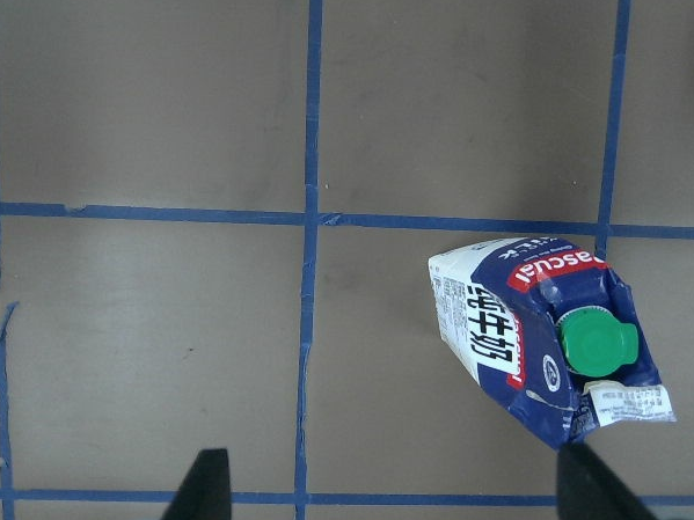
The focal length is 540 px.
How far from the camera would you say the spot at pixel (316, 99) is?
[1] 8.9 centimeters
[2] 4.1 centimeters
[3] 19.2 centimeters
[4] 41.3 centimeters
4
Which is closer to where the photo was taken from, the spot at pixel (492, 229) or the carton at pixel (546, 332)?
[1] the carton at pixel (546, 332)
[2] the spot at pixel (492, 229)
1
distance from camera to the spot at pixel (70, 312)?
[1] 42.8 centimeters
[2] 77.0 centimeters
1
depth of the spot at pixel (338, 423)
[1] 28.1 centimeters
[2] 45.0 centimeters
2
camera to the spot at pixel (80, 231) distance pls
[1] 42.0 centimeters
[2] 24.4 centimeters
1
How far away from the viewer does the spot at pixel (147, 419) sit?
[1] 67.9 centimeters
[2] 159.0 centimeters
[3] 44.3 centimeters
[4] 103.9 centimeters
3
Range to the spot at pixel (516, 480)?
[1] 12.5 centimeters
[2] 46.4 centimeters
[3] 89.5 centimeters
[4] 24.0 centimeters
2
